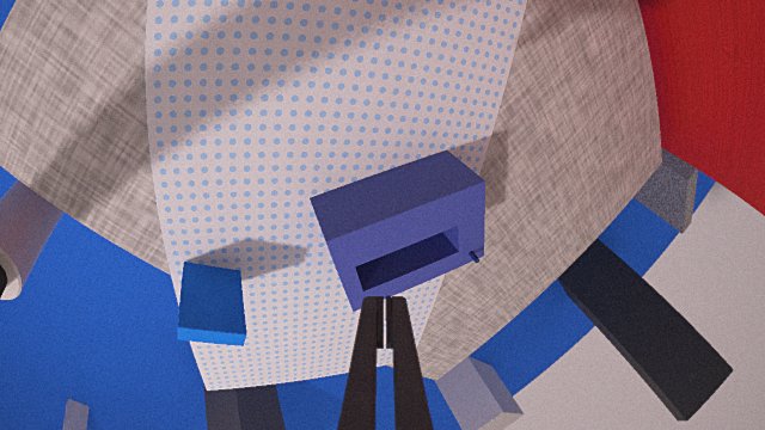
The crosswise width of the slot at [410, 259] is 3.6 centimeters.
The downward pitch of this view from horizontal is 50 deg.
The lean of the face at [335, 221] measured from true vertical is 0 deg.
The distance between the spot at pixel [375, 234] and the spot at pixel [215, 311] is 16.6 centimeters.
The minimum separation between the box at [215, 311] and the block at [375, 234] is 9.9 centimeters.
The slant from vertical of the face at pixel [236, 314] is 0 deg.
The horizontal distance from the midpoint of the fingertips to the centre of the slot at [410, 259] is 14.8 centimeters.
